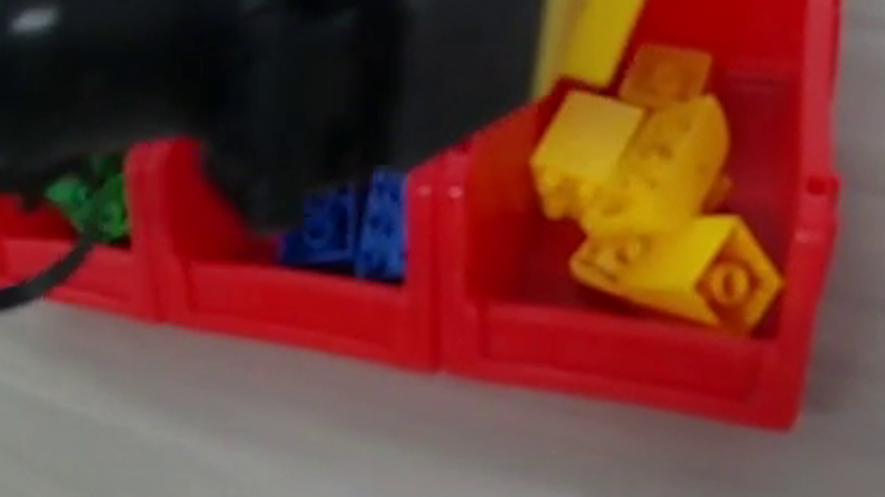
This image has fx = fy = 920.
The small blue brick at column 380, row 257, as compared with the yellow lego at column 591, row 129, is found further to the left in the image.
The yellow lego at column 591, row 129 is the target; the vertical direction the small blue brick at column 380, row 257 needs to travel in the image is up.
